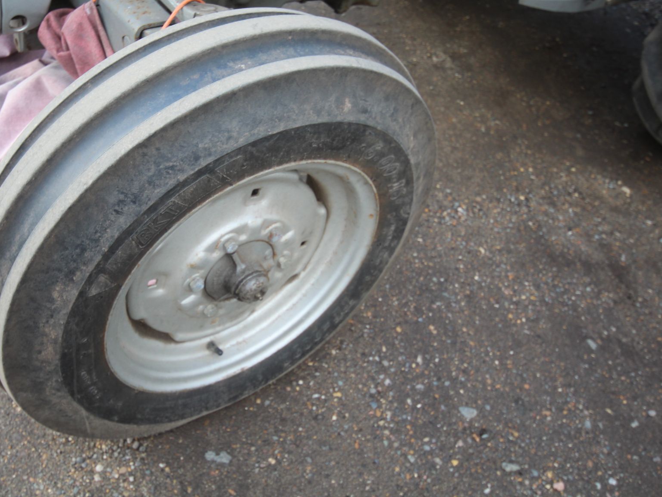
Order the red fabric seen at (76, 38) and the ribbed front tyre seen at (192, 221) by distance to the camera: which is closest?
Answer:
ribbed front tyre
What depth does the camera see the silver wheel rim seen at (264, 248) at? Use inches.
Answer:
46.9
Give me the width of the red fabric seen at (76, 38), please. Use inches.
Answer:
4.2
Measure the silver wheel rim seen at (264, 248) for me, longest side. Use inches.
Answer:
18.0
